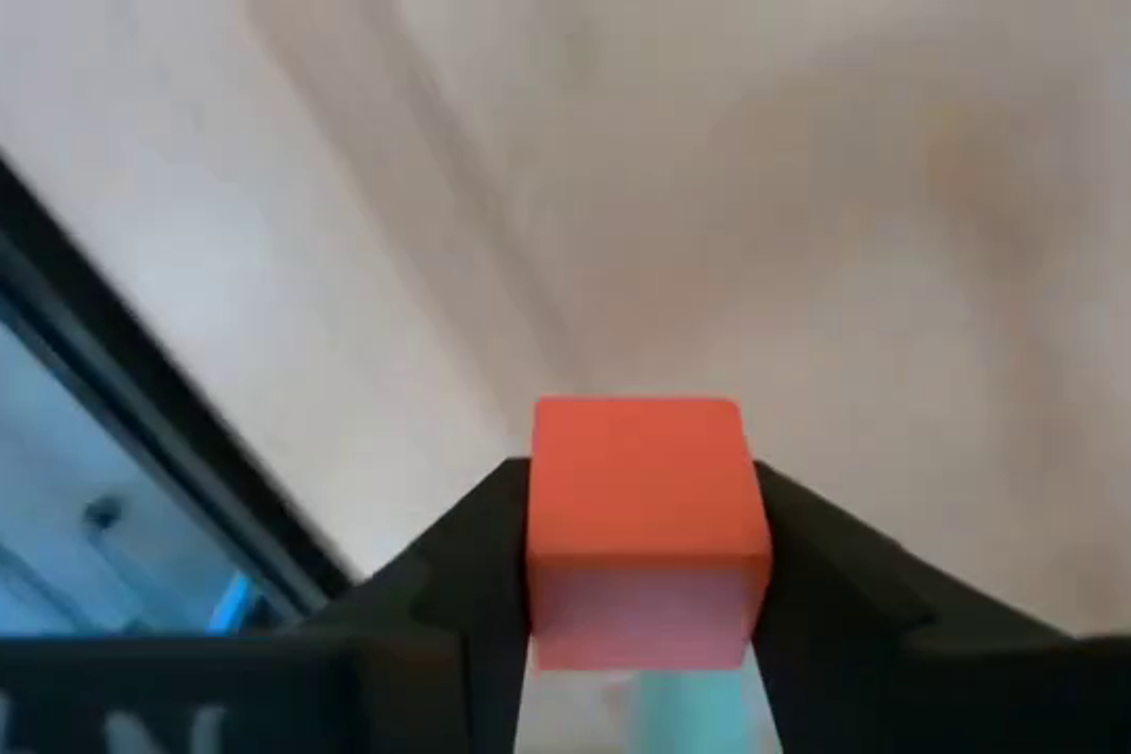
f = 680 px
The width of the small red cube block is 2.9 cm.
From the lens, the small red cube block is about 8.4 cm away.
